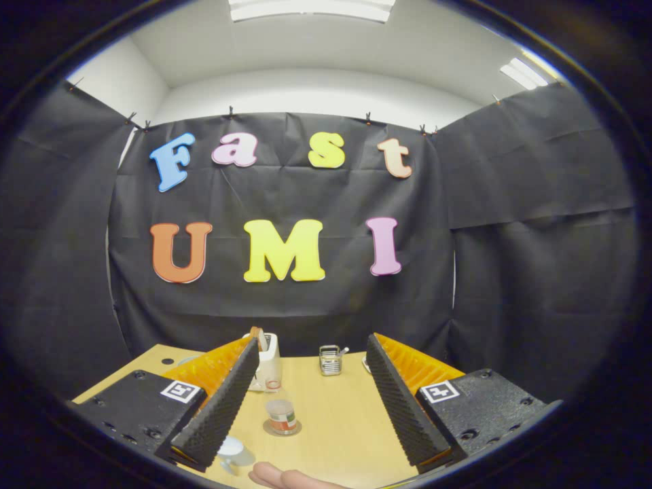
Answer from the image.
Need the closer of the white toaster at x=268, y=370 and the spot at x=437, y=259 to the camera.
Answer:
white toaster at x=268, y=370
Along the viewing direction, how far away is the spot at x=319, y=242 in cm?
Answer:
95.0
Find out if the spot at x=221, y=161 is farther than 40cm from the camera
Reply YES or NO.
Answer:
YES
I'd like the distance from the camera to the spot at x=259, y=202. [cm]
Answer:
93.3
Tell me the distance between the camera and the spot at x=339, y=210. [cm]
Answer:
99.7
